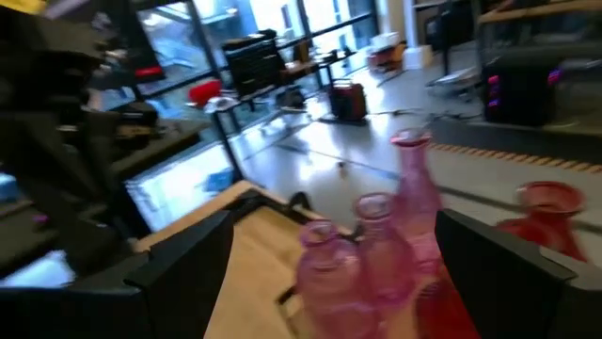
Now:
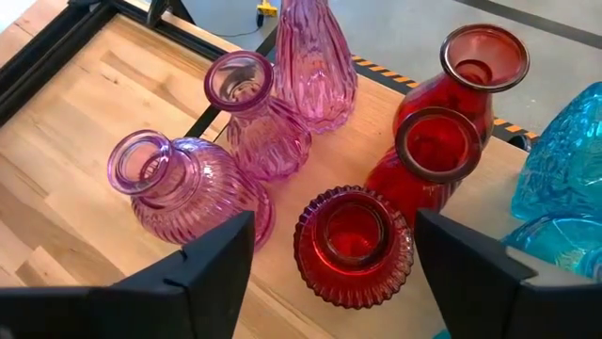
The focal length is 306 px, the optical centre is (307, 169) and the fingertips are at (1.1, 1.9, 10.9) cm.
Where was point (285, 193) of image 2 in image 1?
[395, 319]
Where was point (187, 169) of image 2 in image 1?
[340, 249]
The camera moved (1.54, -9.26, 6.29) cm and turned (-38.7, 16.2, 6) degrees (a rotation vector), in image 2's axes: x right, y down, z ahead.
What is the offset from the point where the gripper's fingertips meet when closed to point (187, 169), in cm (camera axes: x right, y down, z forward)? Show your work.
Match in image 1: (340, 249)
Lens distortion: small
Corrected for the turn = (340, 249) rotated by (38.7, -16.2, -6) degrees = (246, 32)
Parallax in y = 32 - 169 = -137 px
Pixels from centre = 32 - 169 = -137 px
Depth = (focal length * move down - pixels from centre * move ahead) / parallax = (306 * (-9.26) - (-137) * 6.29) / (-137) = (-2833.56 - (-861.73)) / (-137) = -1971.83 / (-137) = 14.4 cm
Right of the camera = (x - centre x) * depth / focal length = (187 - 307) * 14.4 / 306 = -5.6 cm
Down from the camera = (y - centre y) * depth / focal length = (169 - 169) * 14.4 / 306 = 0.0 cm
Offset = (right, down, depth) - fingertips = (-5.6, 0.0, 14.4) - (1.1, 1.9, 10.9) = (-6.7, -1.9, 3.5) cm
Would closing now pinch that exact spot? no
